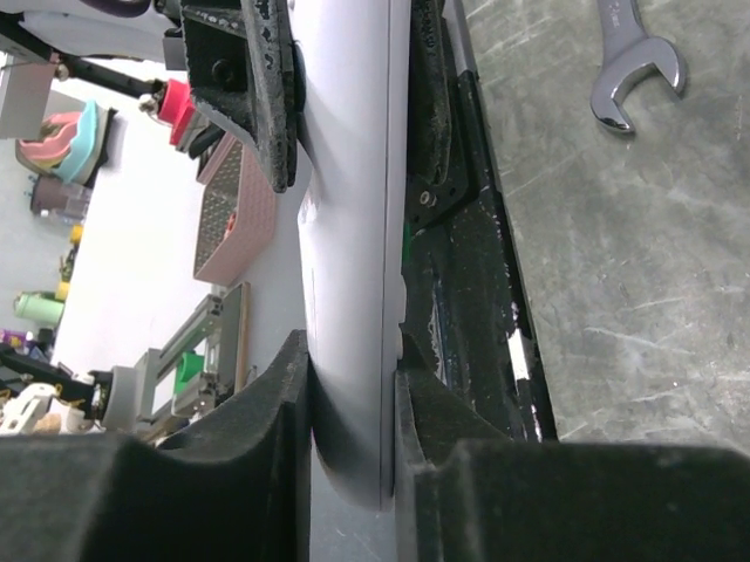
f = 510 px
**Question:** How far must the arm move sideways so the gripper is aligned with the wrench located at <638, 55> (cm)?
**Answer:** 14.1 to the right

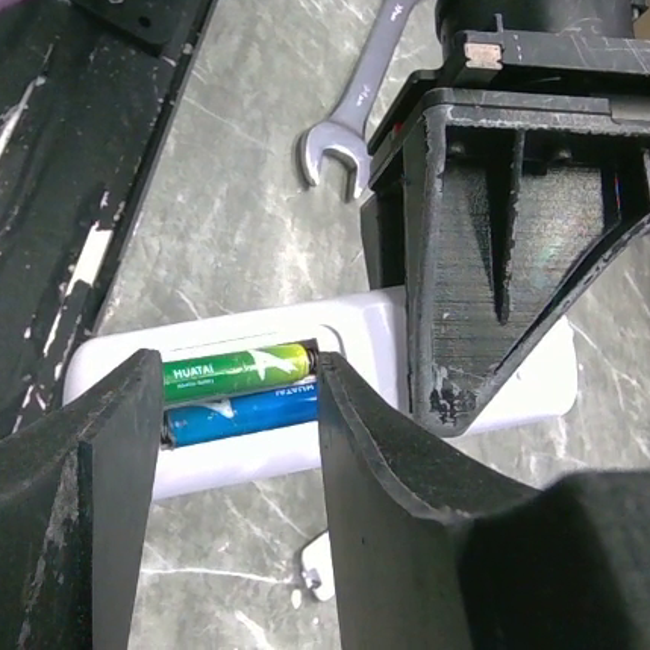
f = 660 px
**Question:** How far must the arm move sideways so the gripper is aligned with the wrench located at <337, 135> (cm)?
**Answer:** 4.9 to the right

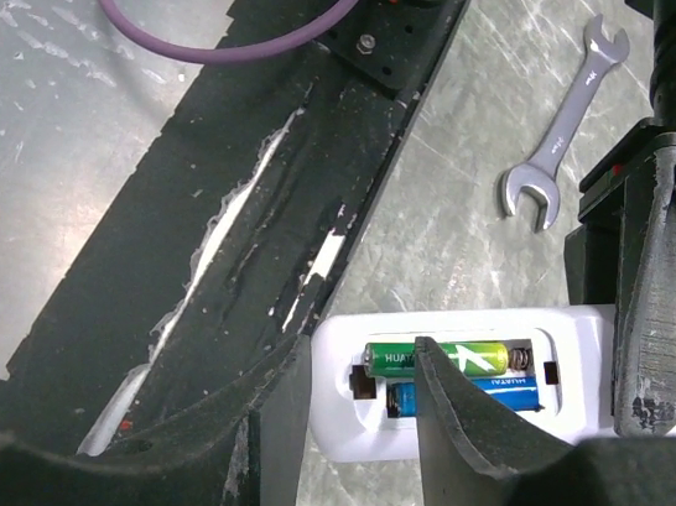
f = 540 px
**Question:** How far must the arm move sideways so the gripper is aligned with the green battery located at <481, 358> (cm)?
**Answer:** 3.5 to the right

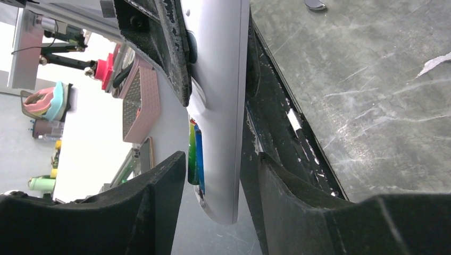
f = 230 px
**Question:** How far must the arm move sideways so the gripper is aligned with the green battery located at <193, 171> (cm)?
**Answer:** 1.5 to the left

